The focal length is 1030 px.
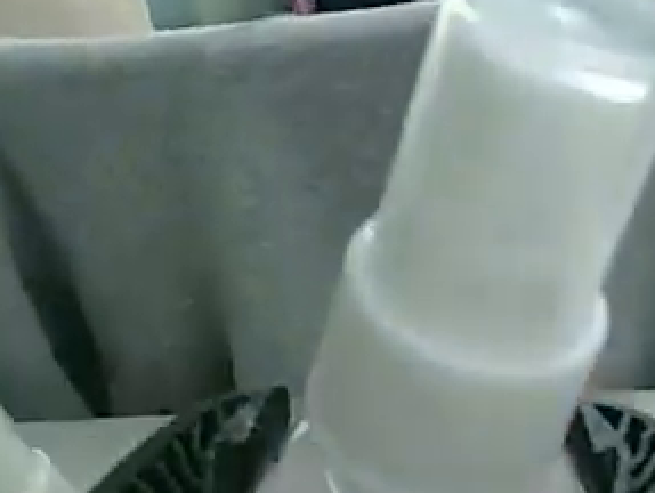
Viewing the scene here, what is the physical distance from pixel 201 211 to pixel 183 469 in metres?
0.400

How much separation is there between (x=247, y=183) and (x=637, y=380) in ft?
0.664

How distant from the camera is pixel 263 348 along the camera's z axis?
0.521 m

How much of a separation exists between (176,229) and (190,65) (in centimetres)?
8.6

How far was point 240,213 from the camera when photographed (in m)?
0.495

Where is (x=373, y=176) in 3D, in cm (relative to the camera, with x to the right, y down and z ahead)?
(2.1, -3.1, 46.3)

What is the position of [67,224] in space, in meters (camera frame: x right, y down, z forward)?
(-0.133, -0.011, 0.548)

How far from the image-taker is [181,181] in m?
0.504

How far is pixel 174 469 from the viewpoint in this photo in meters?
0.110

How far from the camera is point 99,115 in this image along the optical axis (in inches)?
20.01

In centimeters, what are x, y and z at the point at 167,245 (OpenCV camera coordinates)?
(-7.9, -0.1, 52.5)

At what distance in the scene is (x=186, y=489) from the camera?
0.355 ft

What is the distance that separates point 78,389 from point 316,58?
247 millimetres

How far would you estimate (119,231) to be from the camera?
1.753ft

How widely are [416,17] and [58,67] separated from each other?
18.2 centimetres

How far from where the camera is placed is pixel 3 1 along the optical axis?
40.87 inches

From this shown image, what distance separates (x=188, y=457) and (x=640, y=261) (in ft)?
1.164

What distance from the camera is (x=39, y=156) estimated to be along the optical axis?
0.536m
